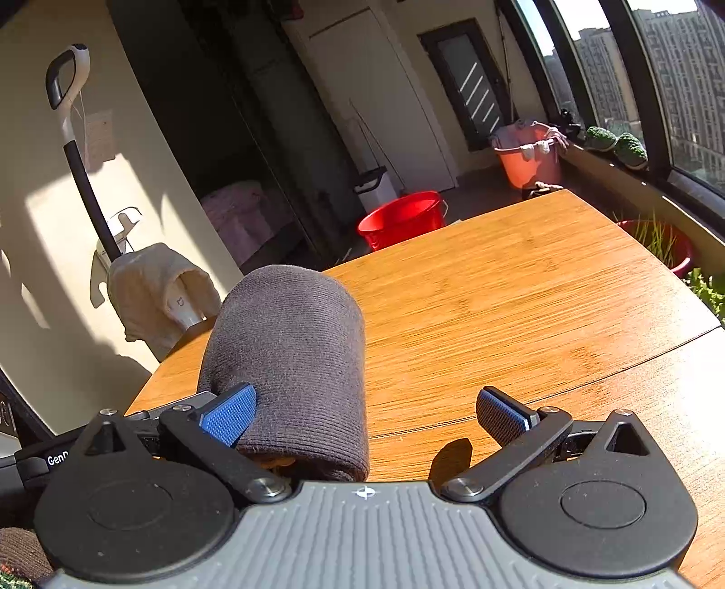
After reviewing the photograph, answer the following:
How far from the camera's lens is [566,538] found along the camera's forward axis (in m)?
0.04

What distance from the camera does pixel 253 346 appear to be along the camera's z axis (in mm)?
151

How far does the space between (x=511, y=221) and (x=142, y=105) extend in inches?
43.28

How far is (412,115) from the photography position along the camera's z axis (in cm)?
213.9

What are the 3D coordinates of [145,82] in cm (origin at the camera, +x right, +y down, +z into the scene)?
(-106.4, -111.0, 110.0)

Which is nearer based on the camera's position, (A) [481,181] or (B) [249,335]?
(B) [249,335]

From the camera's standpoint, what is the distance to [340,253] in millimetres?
1819

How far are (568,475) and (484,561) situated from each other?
2.9cm

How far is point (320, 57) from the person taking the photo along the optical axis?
6.439ft

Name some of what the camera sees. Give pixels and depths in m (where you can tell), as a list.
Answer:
- grey ribbed cloth (295,349): 0.151 m
- red bucket (401,218)

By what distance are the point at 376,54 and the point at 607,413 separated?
2.59 m

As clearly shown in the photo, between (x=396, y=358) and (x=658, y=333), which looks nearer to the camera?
(x=658, y=333)

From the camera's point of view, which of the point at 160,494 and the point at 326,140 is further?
the point at 326,140

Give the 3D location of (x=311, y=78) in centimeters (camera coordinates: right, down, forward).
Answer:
(-39.8, -171.8, 205.4)

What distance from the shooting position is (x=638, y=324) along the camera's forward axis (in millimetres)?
154

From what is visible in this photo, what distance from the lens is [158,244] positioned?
536mm

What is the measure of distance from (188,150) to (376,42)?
1.51m

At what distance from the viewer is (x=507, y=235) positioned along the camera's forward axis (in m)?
0.31
